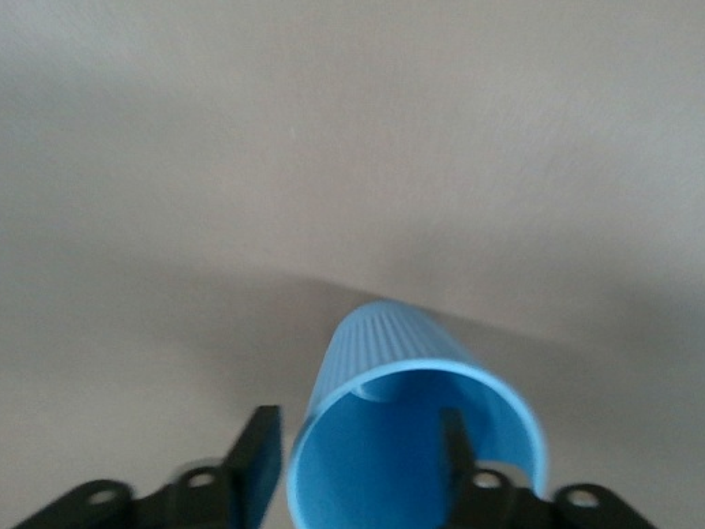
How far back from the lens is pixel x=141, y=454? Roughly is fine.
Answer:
11 in
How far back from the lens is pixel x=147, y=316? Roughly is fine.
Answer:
10 in
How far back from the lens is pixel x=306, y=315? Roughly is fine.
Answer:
10 in
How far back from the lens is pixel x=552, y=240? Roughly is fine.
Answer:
10 in
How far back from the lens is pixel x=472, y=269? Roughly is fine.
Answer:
10 in
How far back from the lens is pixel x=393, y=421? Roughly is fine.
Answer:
9 in
